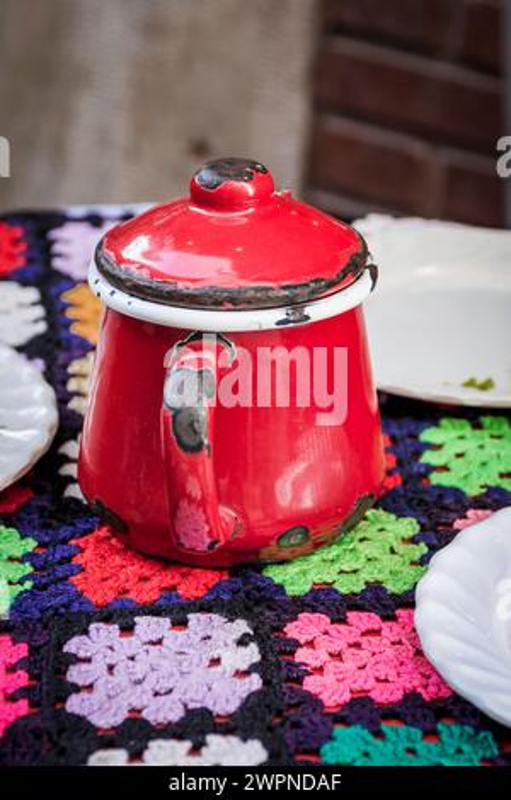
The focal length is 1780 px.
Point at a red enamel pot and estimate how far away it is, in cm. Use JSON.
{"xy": [232, 377], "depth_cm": 63.5}
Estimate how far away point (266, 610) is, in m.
0.661
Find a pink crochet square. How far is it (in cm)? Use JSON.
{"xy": [363, 657], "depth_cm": 63.8}
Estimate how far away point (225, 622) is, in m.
0.652
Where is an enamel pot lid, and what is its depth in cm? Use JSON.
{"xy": [230, 247], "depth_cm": 64.0}
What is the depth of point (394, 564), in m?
0.689
